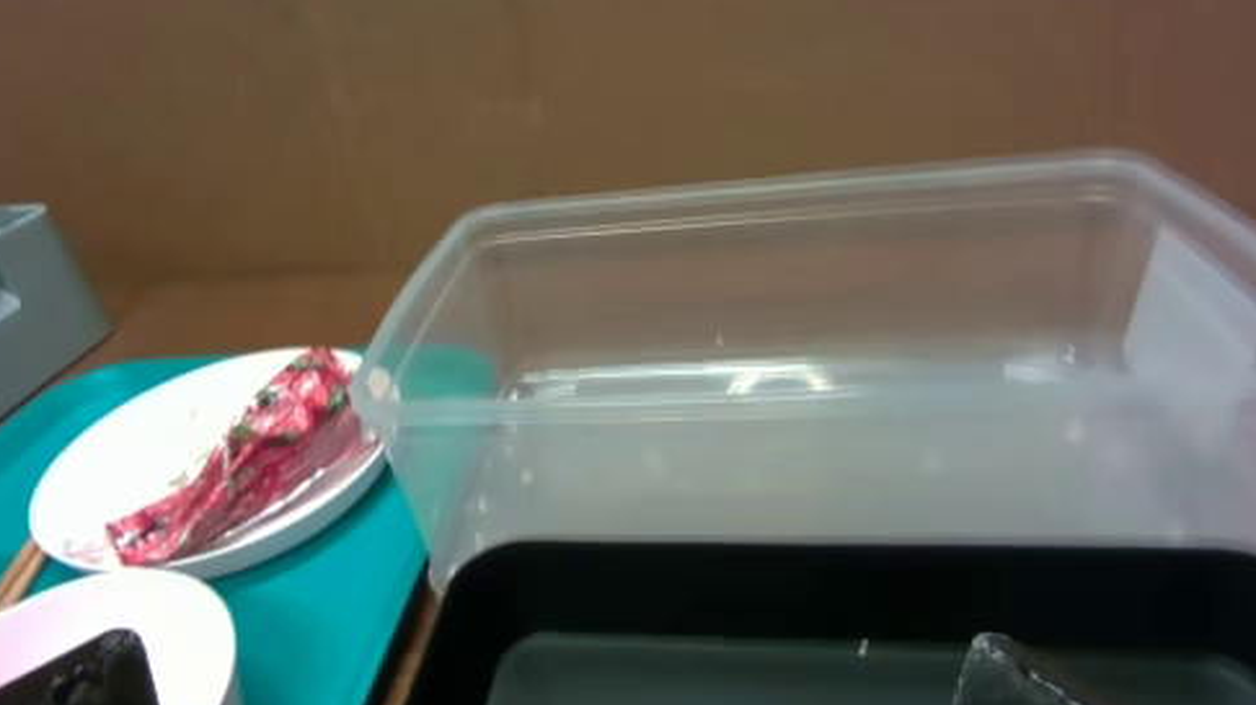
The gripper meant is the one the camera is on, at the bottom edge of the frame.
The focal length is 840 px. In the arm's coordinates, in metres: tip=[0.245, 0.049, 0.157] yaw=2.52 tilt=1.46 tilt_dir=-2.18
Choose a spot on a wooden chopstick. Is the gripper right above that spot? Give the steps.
Wooden chopstick: pixel (21, 572)
Spot straight below the gripper: below the image
Offset right in the image ≈ -0.282 m
Offset up in the image ≈ 0.226 m
Image right, in the arm's axes = (cos(yaw), sin(yaw)) = (cos(2.52), sin(2.52)) = (-0.813, 0.582)
Image up, in the arm's axes = (-sin(yaw), cos(yaw)) = (-0.582, -0.813)
Move = offset right * image right + offset up * image up = -0.282 * (-0.813, 0.582) + 0.226 * (-0.582, -0.813) = (0.098, -0.348) m
Target = tip + move = (0.245, 0.049) + (0.098, -0.348) = (0.343, -0.299) m
Distance to move = sqrt(0.098^2 + (-0.348)^2) = 0.362 m
Lined up (within 0.02 m)? 0.362 >= 0.02, so no
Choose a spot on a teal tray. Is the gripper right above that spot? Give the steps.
Teal tray: pixel (319, 602)
Spot straight below the gripper: below the image
Offset right in the image ≈ -0.125 m
Offset up in the image ≈ 0.190 m
Image right, in the arm's axes = (cos(yaw), sin(yaw)) = (cos(2.52), sin(2.52)) = (-0.813, 0.582)
Image up, in the arm's axes = (-sin(yaw), cos(yaw)) = (-0.582, -0.813)
Move = offset right * image right + offset up * image up = -0.125 * (-0.813, 0.582) + 0.190 * (-0.582, -0.813) = (-0.009, -0.227) m
Target = tip + move = (0.245, 0.049) + (-0.009, -0.227) = (0.236, -0.178) m
Distance to move = sqrt((-0.009)^2 + (-0.227)^2) = 0.227 m
Lined up (within 0.02 m)? 0.227 >= 0.02, so no
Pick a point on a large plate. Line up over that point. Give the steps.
Large plate: pixel (135, 450)
Spot straight below the gripper: below the image
Offset right in the image ≈ -0.258 m
Offset up in the image ≈ 0.311 m
Image right, in the arm's axes = (cos(yaw), sin(yaw)) = (cos(2.52), sin(2.52)) = (-0.813, 0.582)
Image up, in the arm's axes = (-sin(yaw), cos(yaw)) = (-0.582, -0.813)
Move = offset right * image right + offset up * image up = -0.258 * (-0.813, 0.582) + 0.311 * (-0.582, -0.813) = (0.029, -0.403) m
Target = tip + move = (0.245, 0.049) + (0.029, -0.403) = (0.274, -0.354) m
Distance to move = sqrt(0.029^2 + (-0.403)^2) = 0.404 m
Lined up to begin with (within 0.02 m)? 0.404 >= 0.02, so no
